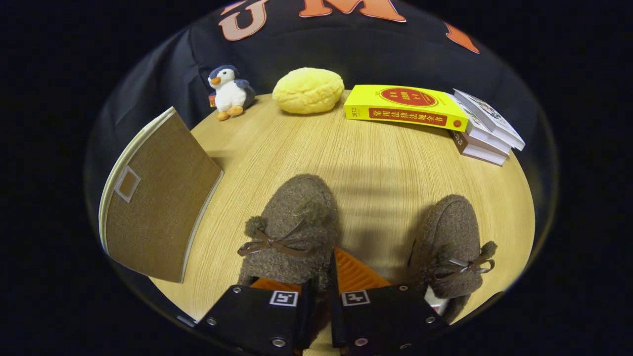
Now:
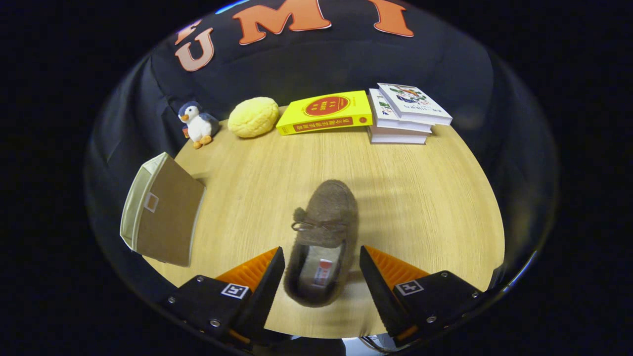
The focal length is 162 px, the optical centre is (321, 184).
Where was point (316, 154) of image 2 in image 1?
[403, 151]
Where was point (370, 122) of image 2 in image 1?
[463, 129]
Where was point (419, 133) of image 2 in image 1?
[501, 153]
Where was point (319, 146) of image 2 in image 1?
[404, 142]
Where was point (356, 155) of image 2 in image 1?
[451, 163]
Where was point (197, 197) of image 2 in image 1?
[207, 184]
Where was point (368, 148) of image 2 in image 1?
[459, 158]
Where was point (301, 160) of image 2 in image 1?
[384, 156]
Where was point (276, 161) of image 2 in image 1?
[345, 151]
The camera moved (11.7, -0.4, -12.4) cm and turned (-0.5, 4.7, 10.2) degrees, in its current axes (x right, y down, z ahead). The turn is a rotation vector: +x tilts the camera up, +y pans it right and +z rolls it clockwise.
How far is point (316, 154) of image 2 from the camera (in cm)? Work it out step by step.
Match in image 1: (403, 151)
Lens distortion: too large to triangulate
Depth by eye ≈ 38.0 cm
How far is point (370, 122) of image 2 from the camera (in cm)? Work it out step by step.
Match in image 1: (463, 129)
Lens distortion: too large to triangulate
Depth by eye ≈ 35.8 cm
